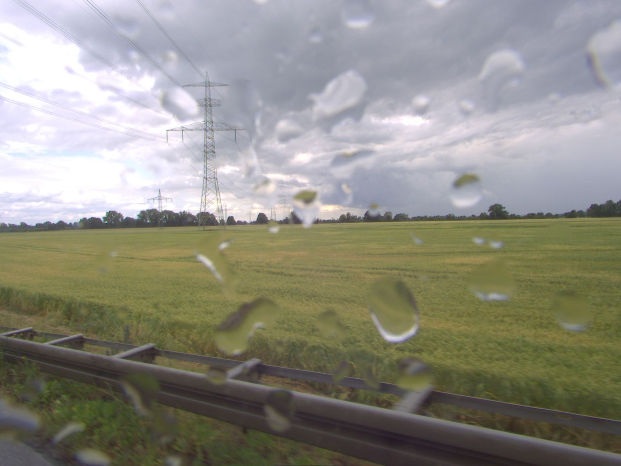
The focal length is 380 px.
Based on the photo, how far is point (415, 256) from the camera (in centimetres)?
2921

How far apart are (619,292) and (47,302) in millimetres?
19156

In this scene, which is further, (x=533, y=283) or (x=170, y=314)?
(x=533, y=283)

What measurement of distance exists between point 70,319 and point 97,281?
5872 mm

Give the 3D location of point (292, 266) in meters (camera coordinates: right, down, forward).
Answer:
(-1.04, 1.89, 22.37)

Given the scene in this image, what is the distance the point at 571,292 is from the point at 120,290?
1632 cm

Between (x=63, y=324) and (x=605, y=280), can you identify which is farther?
(x=605, y=280)

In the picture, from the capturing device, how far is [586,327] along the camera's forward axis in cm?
882

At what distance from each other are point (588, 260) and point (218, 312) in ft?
77.7

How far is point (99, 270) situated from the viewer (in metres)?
22.0

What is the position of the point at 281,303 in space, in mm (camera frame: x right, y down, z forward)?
(-902, 2152, 11962)

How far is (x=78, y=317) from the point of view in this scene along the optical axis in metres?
10.9

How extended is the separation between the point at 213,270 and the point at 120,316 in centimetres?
1096

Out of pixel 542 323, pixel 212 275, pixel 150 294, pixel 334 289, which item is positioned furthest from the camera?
pixel 212 275

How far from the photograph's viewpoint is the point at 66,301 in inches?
449

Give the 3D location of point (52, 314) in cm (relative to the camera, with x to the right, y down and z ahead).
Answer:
(-741, 225, 1096)

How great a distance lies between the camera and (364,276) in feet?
59.3

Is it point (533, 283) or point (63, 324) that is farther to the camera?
point (533, 283)

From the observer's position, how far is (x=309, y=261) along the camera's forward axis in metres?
24.9

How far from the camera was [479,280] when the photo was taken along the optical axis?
15763 millimetres

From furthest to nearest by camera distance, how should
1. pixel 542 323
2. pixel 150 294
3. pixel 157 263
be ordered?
pixel 157 263, pixel 150 294, pixel 542 323

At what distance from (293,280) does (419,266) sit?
26.1 ft

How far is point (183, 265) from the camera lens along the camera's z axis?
2451 cm
